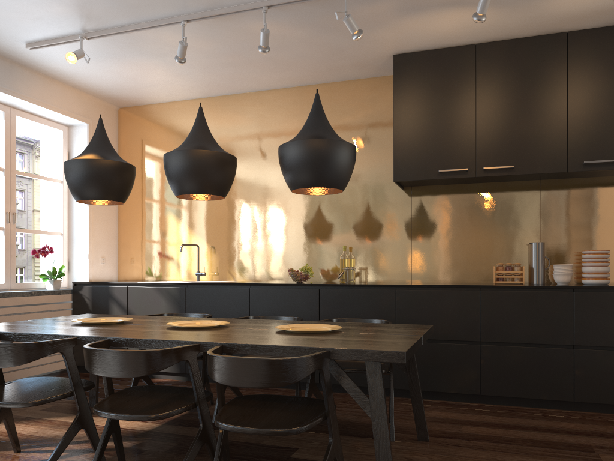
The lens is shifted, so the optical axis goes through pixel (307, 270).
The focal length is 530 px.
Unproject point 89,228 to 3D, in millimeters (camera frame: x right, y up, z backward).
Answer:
(-2222, 428, -5405)

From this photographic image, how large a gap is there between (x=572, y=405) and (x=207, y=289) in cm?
302

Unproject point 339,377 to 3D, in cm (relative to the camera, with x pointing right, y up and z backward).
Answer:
(14, -45, -223)

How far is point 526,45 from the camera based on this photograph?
4.05 m

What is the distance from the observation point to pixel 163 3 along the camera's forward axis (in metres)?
3.57

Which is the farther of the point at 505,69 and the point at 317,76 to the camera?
the point at 317,76

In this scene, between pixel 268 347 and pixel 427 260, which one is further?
pixel 427 260

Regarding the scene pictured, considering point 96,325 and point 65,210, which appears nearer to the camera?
point 96,325

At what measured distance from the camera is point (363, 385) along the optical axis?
13.9ft

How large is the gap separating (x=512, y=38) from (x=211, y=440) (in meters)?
3.67

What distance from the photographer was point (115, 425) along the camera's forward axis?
2591mm

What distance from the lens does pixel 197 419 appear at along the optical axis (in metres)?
3.54

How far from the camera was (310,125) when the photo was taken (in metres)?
2.72

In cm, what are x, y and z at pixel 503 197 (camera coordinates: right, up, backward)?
(169, 63, -455)

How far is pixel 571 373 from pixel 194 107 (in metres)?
4.28

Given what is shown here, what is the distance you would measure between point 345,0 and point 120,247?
3.66 m

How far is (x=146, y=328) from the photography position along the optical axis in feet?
9.61

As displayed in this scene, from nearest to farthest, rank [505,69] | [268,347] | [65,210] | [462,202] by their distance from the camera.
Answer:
[268,347] → [505,69] → [462,202] → [65,210]

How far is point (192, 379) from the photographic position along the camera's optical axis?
2.34m

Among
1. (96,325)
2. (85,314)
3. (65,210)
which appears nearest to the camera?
(96,325)

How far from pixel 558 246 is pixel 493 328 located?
3.53ft

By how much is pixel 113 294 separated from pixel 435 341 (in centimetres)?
299

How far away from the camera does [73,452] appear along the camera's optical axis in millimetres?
2908
